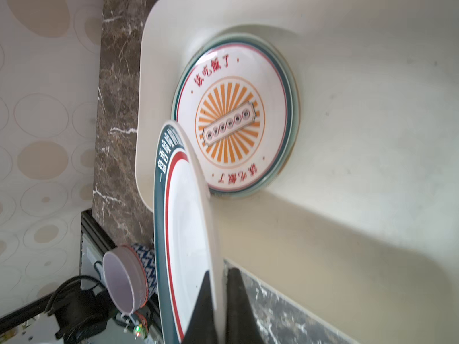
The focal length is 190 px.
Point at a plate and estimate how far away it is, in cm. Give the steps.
Location: (235, 112)
Edges: (205, 44), (274, 177)
Apparent size = sqrt((274 - 205)^2 + (177 - 44)^2) = 150 px
True size: about 18.6 cm
Distance = focal length * true size / apparent size = 190 * 18.6 / 150 = 23.6 cm
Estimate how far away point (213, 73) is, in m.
0.259
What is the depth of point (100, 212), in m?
0.569
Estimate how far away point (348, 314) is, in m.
0.163
